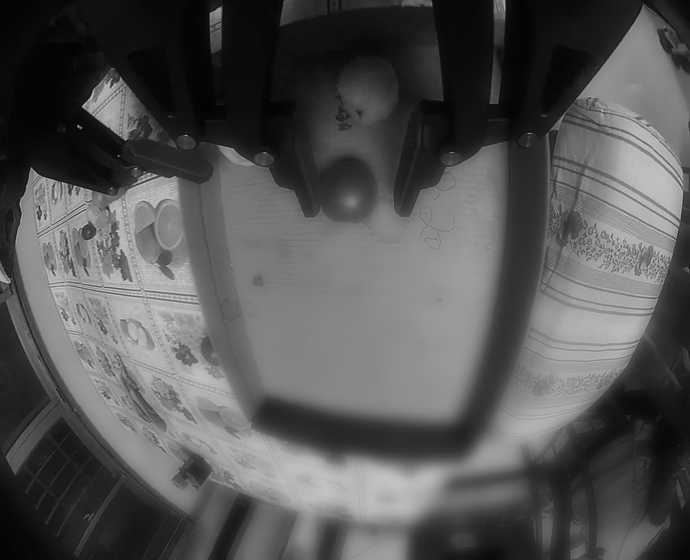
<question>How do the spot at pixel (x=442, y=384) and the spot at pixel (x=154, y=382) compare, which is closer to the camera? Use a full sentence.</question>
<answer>Of the spot at pixel (x=442, y=384) and the spot at pixel (x=154, y=382), the camera is closer to the spot at pixel (x=442, y=384).</answer>
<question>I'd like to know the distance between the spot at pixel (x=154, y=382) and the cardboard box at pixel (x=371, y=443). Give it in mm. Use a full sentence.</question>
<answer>The estimated distance from the cardboard box at pixel (x=371, y=443) to the spot at pixel (x=154, y=382) is 349 mm.</answer>
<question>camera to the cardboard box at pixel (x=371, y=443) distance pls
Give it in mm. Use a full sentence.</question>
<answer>Seen from the camera, the cardboard box at pixel (x=371, y=443) lies at a depth of 200 mm.</answer>
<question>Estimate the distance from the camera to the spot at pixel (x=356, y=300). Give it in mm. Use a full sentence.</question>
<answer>Relative to the camera, the spot at pixel (x=356, y=300) sits at a depth of 177 mm.</answer>
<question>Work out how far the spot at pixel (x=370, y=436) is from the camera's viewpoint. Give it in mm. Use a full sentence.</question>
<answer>The spot at pixel (x=370, y=436) lies at roughly 207 mm from the camera.</answer>
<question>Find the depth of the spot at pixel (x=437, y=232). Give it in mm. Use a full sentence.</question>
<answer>The z-distance from the camera to the spot at pixel (x=437, y=232) is 148 mm.</answer>
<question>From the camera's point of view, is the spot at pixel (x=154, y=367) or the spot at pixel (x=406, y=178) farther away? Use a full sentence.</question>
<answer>Out of the spot at pixel (x=406, y=178) and the spot at pixel (x=154, y=367), the one further from the camera is the spot at pixel (x=154, y=367).</answer>
